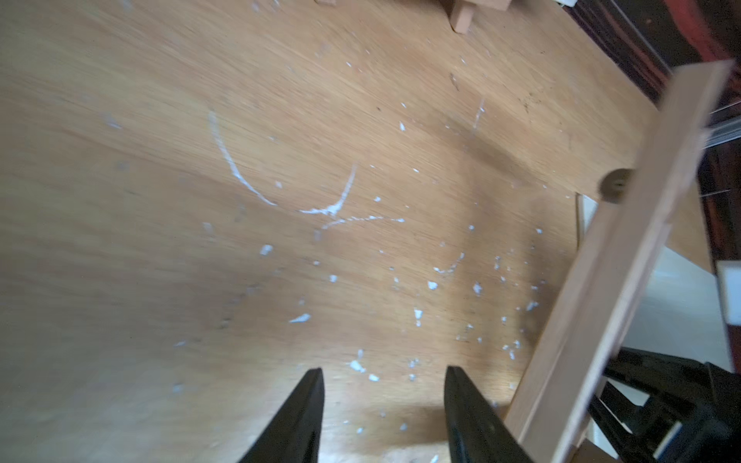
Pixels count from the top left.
The easel slat @ (625, 280), relative to the gripper: left side or right side? Answer in JSON. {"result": "right"}
In the direction the gripper is pointing, how far off is the easel slat @ (625, 280), in m? Answer in JSON. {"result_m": 0.059}
